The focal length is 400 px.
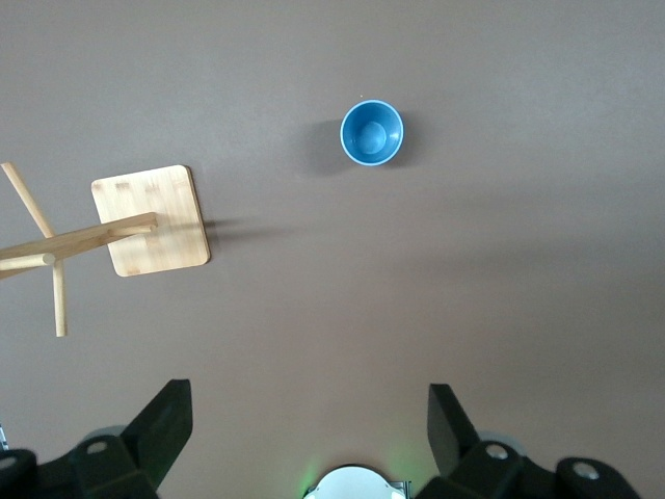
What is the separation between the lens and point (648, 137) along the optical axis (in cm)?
58.6

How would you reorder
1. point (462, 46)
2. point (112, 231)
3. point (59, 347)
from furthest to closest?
point (59, 347), point (462, 46), point (112, 231)

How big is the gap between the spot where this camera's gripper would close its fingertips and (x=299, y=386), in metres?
0.57

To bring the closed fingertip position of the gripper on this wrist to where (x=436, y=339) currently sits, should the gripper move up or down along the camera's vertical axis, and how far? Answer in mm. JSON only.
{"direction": "down", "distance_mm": 81}

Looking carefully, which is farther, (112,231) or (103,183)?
(103,183)

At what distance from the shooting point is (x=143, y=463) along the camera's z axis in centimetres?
11.5

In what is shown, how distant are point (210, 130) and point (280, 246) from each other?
20.9 cm

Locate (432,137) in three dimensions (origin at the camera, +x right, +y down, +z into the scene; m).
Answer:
(0.145, -0.174, 0.602)

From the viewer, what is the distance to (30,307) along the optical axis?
2.297 ft

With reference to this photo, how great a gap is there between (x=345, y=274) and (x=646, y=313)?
0.49 m

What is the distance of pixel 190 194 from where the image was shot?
630mm

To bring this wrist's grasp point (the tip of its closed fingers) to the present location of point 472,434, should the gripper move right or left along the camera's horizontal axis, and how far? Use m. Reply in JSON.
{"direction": "right", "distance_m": 0.050}

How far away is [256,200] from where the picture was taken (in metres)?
0.64

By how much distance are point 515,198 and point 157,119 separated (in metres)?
0.56

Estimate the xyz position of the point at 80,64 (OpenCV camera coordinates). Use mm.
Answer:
(-386, -286, 604)

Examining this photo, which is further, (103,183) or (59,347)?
(59,347)

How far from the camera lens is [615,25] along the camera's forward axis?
1.824 feet

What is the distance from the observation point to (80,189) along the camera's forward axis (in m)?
0.65

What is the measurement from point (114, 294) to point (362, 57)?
0.56m

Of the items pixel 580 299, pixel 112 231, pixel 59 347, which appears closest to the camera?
pixel 112 231

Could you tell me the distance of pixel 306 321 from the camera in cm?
67.9

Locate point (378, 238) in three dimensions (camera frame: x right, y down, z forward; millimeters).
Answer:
(68, -24, 641)

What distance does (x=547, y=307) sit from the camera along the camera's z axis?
652 millimetres

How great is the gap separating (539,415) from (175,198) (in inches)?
28.18

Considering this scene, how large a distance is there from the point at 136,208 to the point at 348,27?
425 millimetres

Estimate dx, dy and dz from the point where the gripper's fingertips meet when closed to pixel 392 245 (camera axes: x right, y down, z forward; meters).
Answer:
(0.100, -0.075, 0.478)

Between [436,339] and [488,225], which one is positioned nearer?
[488,225]
